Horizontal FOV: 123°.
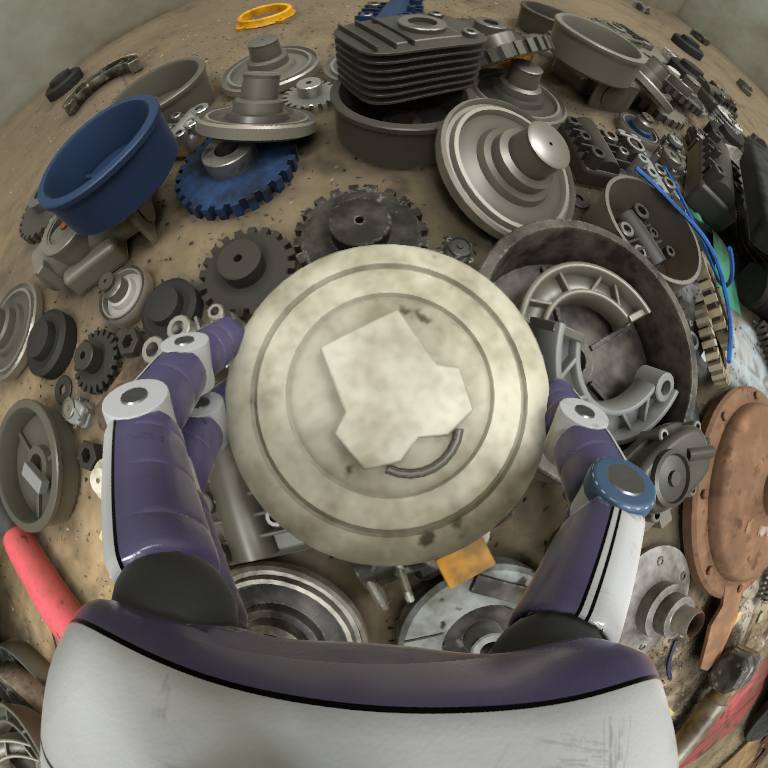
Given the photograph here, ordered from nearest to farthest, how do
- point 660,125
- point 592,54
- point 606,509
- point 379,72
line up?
point 606,509 → point 379,72 → point 592,54 → point 660,125

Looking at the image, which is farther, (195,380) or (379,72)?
(379,72)

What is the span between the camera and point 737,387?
19.6 cm

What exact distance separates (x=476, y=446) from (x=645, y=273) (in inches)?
7.16

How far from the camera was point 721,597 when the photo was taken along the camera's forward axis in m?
0.160

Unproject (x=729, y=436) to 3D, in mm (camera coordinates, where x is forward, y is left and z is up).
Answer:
(176, -260, -40)

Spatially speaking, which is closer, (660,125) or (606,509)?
(606,509)

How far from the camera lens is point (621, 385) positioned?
0.676 feet

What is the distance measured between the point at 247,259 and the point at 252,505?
145 mm

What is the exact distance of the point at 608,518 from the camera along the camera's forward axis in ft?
0.203

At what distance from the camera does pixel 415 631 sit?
0.522 ft

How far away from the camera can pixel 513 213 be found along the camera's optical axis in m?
0.212

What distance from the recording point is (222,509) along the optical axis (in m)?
0.160

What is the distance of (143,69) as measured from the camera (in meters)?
0.306

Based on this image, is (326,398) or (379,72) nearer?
(326,398)

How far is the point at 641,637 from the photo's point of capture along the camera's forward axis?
0.163 m

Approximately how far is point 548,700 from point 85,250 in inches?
13.11

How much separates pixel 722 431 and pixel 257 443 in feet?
1.025

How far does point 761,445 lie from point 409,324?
30.5 cm

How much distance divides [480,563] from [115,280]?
0.938 feet

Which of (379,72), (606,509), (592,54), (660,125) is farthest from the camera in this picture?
(660,125)

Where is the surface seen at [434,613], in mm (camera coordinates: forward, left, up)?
(162, -27, -122)

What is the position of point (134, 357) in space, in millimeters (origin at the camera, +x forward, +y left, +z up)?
(212, 179, 19)
